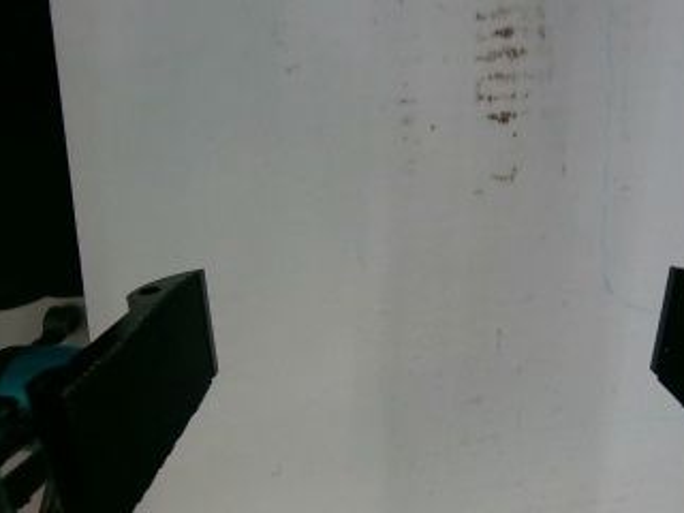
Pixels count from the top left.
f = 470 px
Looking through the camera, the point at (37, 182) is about 34.7 centimeters away.
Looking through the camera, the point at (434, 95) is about 25.5 centimeters away.
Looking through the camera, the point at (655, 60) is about 24.9 centimeters away.
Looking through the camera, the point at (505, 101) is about 25.4 centimeters away.
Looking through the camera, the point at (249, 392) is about 28.2 centimeters away.
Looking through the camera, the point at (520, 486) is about 28.7 centimeters away.
